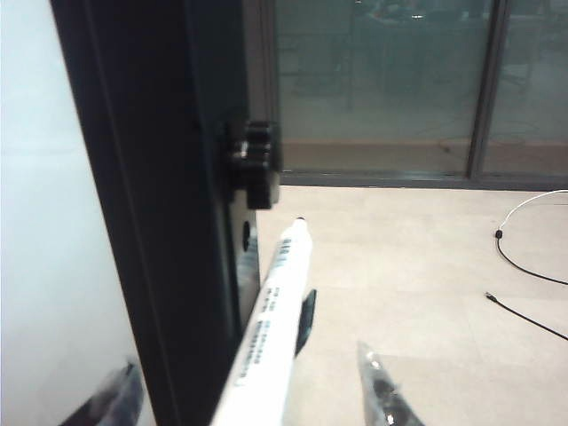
Depth to the pen at (271,333), please.
Answer: 10.9 centimeters
From where this photo was taken, how far away is the spot at pixel (172,237)?
Answer: 9.5 centimeters
Quick check: how far is the pen at (271,333) from the spot at pixel (82,165)?
Answer: 6.6 centimeters
Estimate, in the real 3D scene, the distance from the spot at pixel (260,207) to the spot at pixel (275,75).
Answer: 160.6 centimeters
Looking at this photo, would you say the spot at pixel (82,165) is nearer to the camera than the spot at pixel (549,91)?
Answer: Yep
So how far away from us is the spot at pixel (275,75) in this picture?
Answer: 161.3 centimeters
